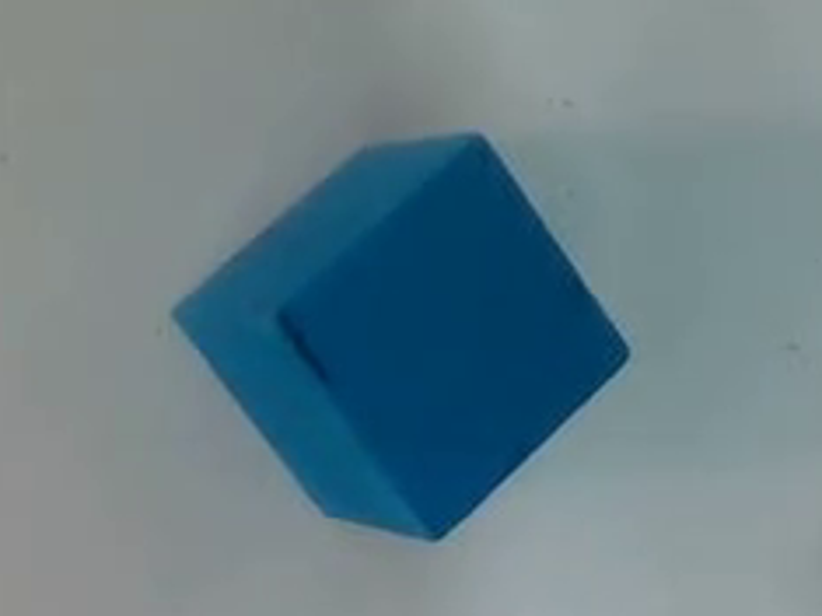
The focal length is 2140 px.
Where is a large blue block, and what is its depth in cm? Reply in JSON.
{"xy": [404, 334], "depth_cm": 35.1}
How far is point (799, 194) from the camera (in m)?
0.45
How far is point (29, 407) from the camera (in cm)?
37.2
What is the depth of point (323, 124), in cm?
39.7
